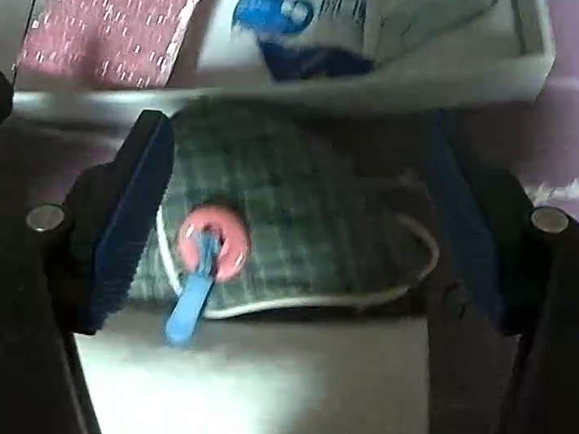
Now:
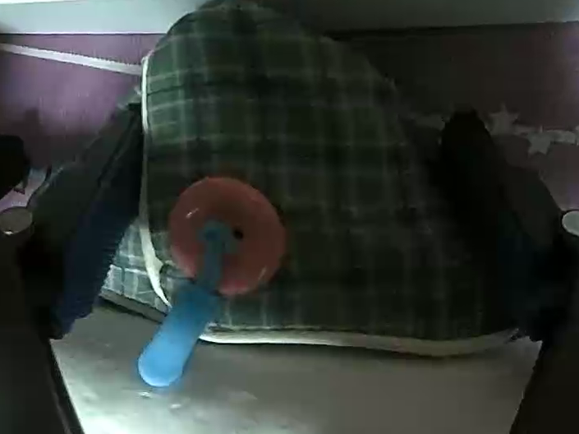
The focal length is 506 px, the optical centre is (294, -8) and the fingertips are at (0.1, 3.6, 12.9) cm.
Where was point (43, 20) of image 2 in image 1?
[80, 112]
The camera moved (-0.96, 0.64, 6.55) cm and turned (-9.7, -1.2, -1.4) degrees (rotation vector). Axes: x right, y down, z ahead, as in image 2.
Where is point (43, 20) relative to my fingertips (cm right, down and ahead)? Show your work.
In image 1: (80, 112)
Lens distortion: significant, but it mostly cancels in the depth
With the camera's turn undone = (80, 112) rotated by (9.7, 1.2, 1.4) degrees = (96, 19)
Disparity in x = 96 - 43 = 53 px
Pixels from centre = 96 - 294 = -198 px
Depth = (focal length * move right - pixels from centre * move ahead) / disparity = (506 * (-0.96) - (-198) * 6.55) / 53 = (-485.76 - (-1296.9)) / 53 = 811.14 / 53 = 15.3 cm
Right of the camera ≈ -8.3 cm
Down from the camera ≈ 0.9 cm
Offset = (right, down, depth) - fingertips = (-8.3, 0.9, 15.3) - (0.1, 3.6, 12.9) = (-8.4, -2.7, 2.4) cm
Would the fingertips close on that exact spot? no
